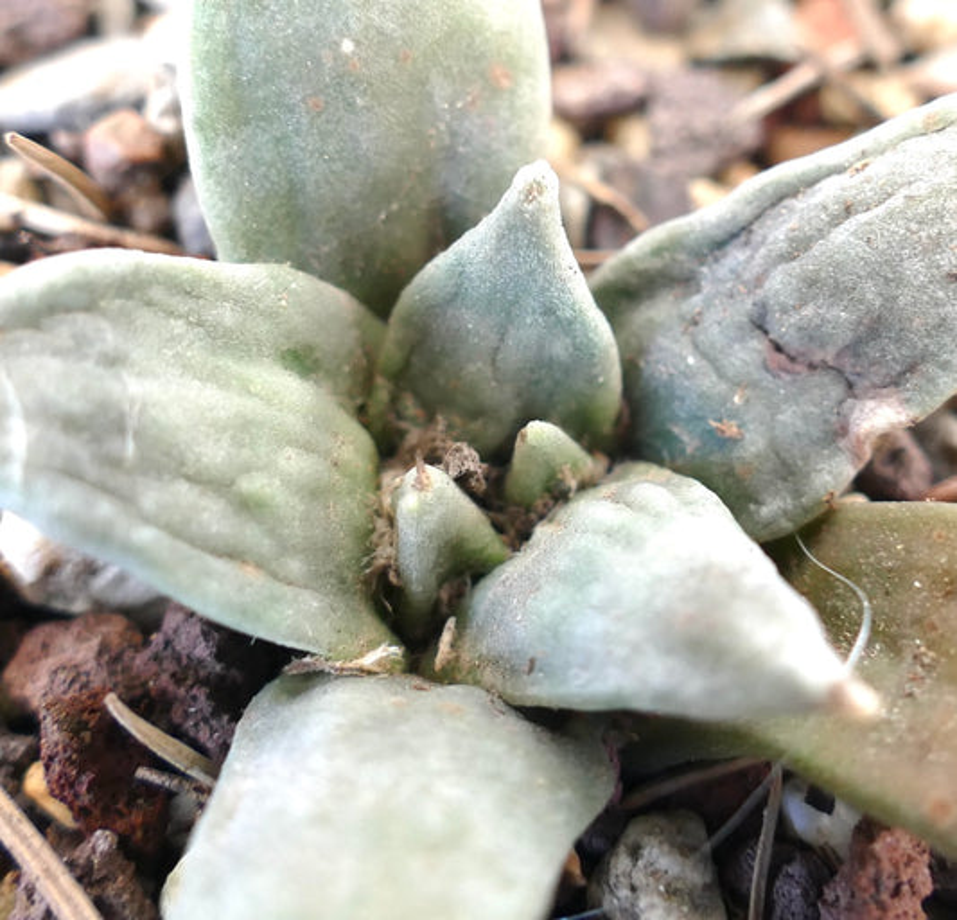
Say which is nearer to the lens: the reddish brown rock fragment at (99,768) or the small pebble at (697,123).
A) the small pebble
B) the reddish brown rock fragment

B

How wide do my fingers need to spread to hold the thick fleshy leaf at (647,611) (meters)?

0.010 m

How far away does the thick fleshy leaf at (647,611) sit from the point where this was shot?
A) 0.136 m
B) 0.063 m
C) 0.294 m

B

